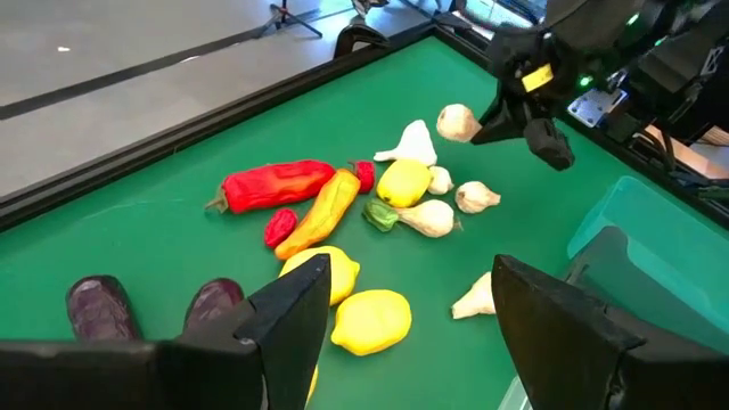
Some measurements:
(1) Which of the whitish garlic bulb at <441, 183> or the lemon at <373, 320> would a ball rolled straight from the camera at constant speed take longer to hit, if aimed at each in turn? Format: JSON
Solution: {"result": "the whitish garlic bulb"}
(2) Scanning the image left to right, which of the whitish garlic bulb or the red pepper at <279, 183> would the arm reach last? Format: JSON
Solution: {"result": "the whitish garlic bulb"}
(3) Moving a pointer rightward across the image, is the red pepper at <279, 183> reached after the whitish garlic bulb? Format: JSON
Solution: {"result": "no"}
